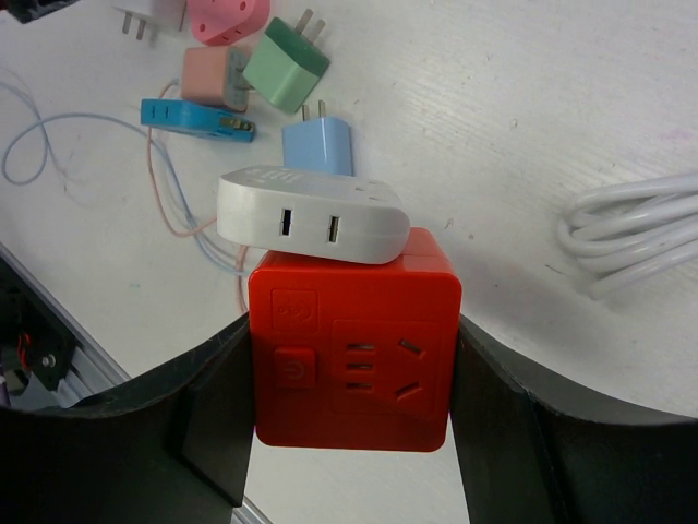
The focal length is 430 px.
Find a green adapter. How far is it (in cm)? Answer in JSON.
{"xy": [287, 66], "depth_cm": 27.0}
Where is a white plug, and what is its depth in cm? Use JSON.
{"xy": [285, 210], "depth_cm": 11.1}
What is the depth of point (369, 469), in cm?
28.9
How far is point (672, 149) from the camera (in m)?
0.203
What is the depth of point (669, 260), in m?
0.175
